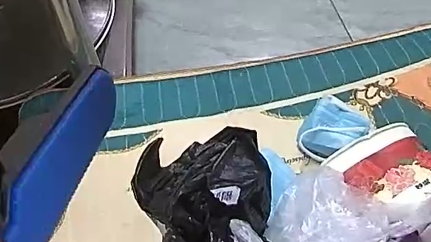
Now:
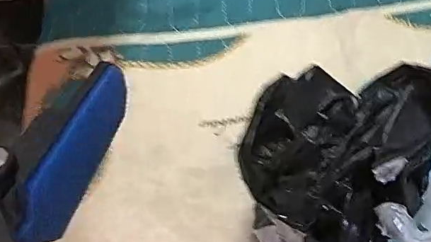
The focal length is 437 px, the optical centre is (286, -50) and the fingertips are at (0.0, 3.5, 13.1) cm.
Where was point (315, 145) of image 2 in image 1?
[172, 173]
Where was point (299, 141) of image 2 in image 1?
[164, 172]
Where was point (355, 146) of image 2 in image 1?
[195, 173]
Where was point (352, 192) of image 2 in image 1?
[210, 213]
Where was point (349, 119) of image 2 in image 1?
[193, 159]
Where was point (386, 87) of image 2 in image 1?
[219, 141]
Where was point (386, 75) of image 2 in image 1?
[218, 134]
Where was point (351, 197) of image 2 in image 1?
[210, 216]
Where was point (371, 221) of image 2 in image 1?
[229, 236]
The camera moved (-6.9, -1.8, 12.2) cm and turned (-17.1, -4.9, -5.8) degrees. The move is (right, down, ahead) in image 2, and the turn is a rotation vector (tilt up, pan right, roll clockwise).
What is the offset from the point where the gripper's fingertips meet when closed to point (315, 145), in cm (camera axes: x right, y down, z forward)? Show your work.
In image 1: (172, 173)
Lens distortion: too large to triangulate
Depth by eye ≈ 15.2 cm
Right of the camera ≈ 1.1 cm
Down from the camera ≈ 7.3 cm
Offset = (right, down, depth) - fingertips = (1.1, 7.3, 15.2) - (0.0, 3.5, 13.1) = (1.1, 3.8, 2.1) cm
If I closed now, would that point be between the fingertips? no
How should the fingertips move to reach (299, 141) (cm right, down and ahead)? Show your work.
In image 1: (164, 172)
Lens distortion: too large to triangulate
Depth by eye ≈ 15.4 cm
Right of the camera ≈ 0.5 cm
Down from the camera ≈ 7.2 cm
Offset = (right, down, depth) - fingertips = (0.5, 7.2, 15.4) - (0.0, 3.5, 13.1) = (0.5, 3.7, 2.3) cm
If I closed now, would that point be between the fingertips? no
